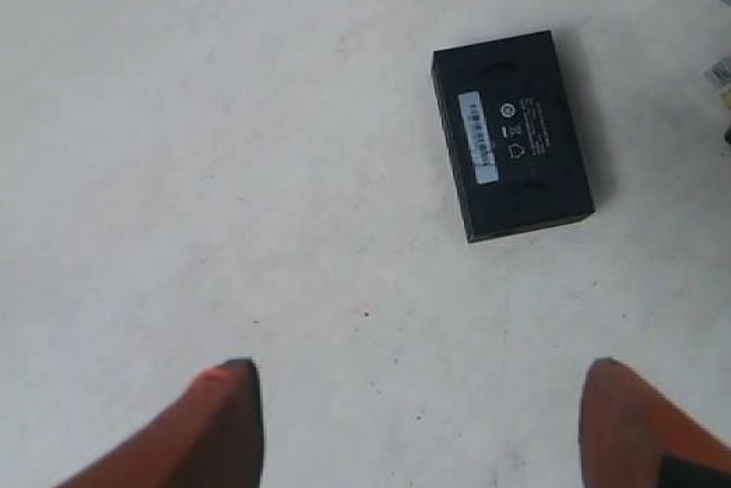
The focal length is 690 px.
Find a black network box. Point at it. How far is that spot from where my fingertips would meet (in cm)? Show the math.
Where the fingertips would meet: at (427, 408), depth ≈ 12.0 cm
Black network box: at (517, 164), depth ≈ 28.8 cm
Ahead = object depth − fingertip depth = 28.8 − 12.0 = 16.8 cm
Right of the fingertips ≈ 4.0 cm
Down from the fingertips ≈ -5.7 cm
Total distance = √(ahead² + right² + down²) = √(16.8² + 4.0² + (-5.7)²) = 18.2 cm
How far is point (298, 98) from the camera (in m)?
0.314
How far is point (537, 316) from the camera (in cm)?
29.9
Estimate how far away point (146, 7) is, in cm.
31.9
